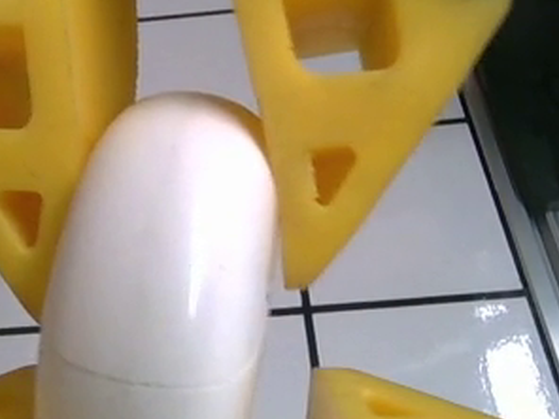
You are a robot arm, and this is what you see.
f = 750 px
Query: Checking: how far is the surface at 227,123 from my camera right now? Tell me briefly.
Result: It's 7.5 centimetres away.
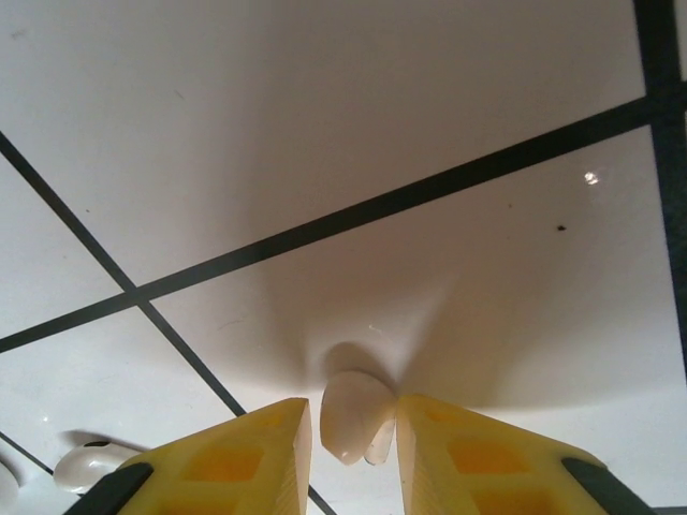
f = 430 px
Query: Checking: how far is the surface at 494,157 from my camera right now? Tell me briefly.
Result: It's 6.2 centimetres away.
